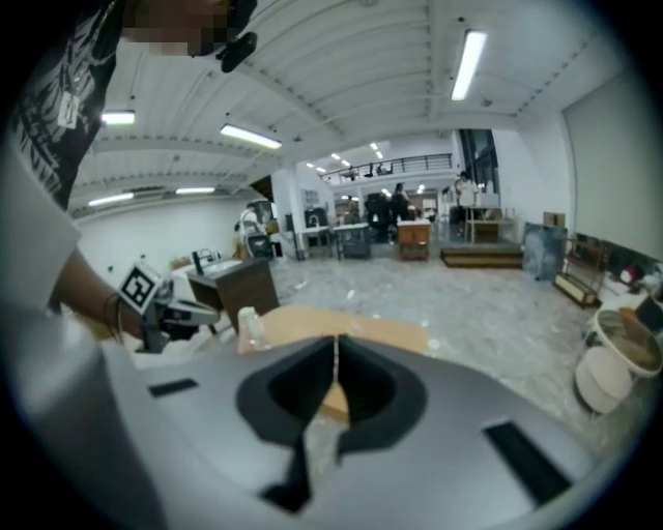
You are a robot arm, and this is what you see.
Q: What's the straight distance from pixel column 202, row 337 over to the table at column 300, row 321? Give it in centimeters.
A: 152 centimeters
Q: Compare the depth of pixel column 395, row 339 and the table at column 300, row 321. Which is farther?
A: the table at column 300, row 321
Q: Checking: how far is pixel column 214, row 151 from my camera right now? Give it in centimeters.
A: 226 centimeters
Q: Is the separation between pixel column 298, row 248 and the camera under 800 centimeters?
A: yes
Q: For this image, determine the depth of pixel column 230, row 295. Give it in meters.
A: 0.95 meters
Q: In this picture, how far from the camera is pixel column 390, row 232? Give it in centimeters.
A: 450 centimeters
